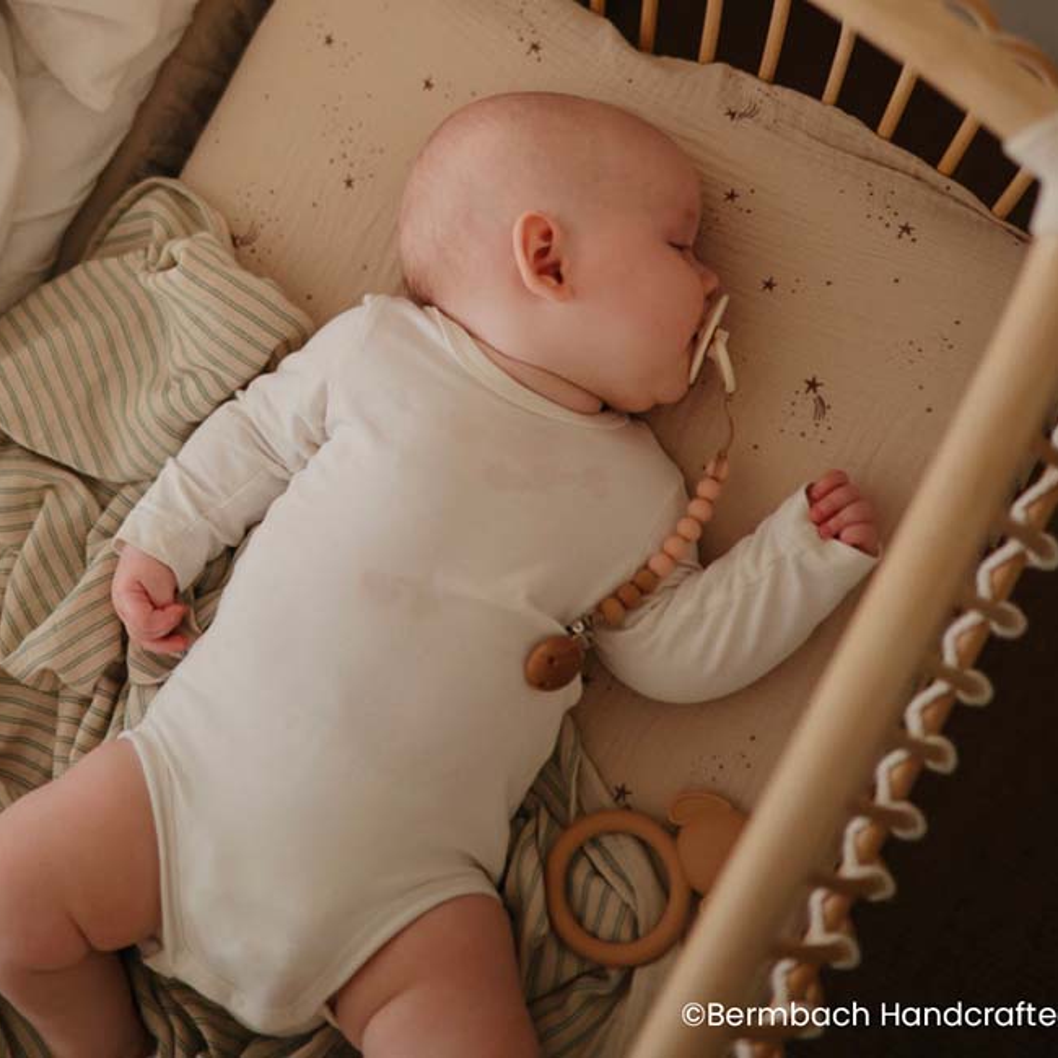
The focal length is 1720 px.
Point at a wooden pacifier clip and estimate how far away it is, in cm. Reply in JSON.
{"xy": [661, 562], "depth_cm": 74.5}
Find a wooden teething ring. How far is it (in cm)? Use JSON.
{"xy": [568, 917], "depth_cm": 74.8}
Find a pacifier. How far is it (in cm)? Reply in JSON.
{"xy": [713, 345], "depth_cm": 76.3}
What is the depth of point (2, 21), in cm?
89.1
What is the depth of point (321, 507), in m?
0.762
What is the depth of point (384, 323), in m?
0.784
